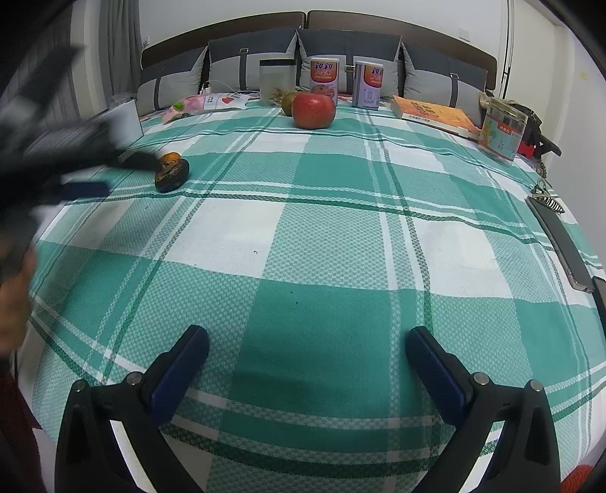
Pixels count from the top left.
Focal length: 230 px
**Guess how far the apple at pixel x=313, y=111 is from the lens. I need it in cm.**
28.3 cm

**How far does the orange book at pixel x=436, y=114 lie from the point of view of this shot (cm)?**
39.7 cm

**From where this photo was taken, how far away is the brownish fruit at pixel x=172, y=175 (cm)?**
19.1 cm

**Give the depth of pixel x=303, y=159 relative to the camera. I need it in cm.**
23.4 cm

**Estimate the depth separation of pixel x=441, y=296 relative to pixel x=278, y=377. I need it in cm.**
2.7 cm

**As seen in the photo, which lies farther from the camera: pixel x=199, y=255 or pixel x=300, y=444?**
pixel x=199, y=255

